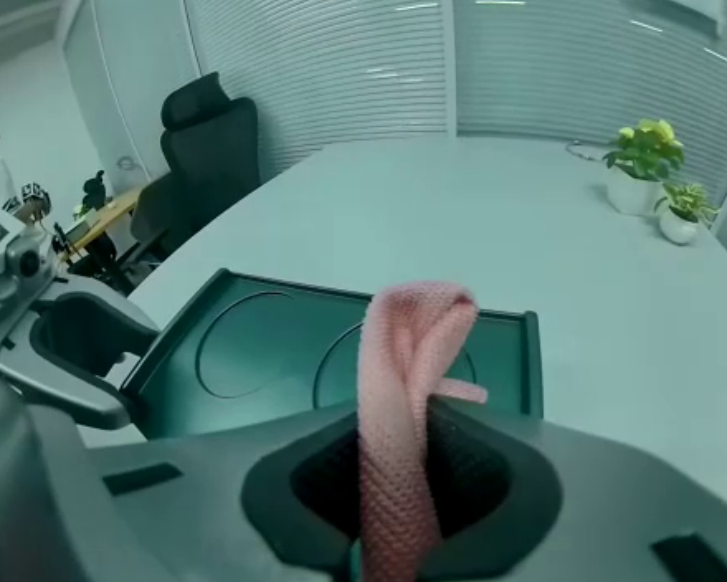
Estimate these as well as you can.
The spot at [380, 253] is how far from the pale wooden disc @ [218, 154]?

No pale wooden disc visible

depth of the spot at [494, 109]

~55.5 cm

Estimate how far the spot at [210, 76] lies from the pink cloth @ [410, 382] in the physical scene.

~121.2 cm

Camera distance of the spot at [346, 215]?

~38.8 cm

